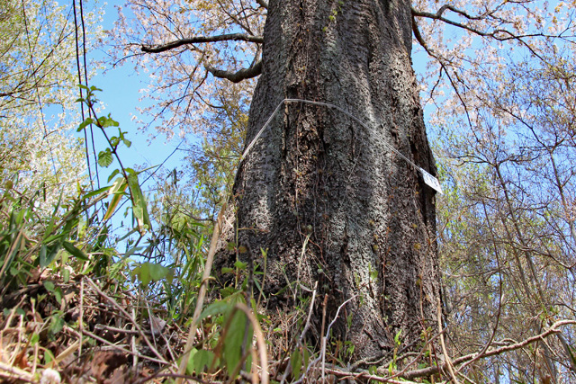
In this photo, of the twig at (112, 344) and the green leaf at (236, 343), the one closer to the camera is the green leaf.
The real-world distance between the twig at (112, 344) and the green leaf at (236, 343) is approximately 16 inches.
